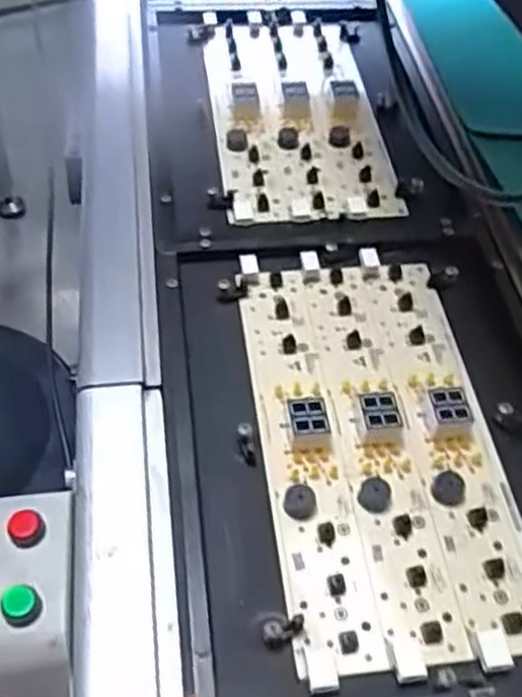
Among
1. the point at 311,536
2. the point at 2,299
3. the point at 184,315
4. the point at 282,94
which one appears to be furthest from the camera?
the point at 2,299

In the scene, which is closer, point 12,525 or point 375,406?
point 12,525

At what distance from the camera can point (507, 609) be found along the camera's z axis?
0.366 meters

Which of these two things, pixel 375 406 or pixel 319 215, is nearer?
pixel 375 406

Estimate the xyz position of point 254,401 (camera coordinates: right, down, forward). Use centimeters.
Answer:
(-0.4, 3.1, 43.6)

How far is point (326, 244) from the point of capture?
511 millimetres

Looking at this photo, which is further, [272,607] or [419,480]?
[419,480]

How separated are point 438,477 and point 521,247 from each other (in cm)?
19.9

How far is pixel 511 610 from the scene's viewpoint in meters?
0.366

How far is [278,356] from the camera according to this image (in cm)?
45.7

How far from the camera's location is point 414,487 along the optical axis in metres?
0.406

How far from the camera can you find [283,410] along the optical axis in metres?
0.431

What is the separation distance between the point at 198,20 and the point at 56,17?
5.096ft

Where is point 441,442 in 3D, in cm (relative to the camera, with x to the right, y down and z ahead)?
(10.2, 5.4, 42.2)

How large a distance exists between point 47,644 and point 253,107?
0.436 metres

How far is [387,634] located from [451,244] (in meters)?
0.274

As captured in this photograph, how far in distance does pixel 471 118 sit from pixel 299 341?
26.3cm

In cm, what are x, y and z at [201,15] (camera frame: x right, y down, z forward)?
(-5.5, -30.5, 68.5)

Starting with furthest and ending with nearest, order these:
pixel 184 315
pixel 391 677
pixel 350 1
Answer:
pixel 350 1, pixel 184 315, pixel 391 677

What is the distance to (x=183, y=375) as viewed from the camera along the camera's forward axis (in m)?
0.441

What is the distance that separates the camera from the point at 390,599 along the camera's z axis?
0.367m

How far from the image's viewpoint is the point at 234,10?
0.697m

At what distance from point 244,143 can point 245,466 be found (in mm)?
285
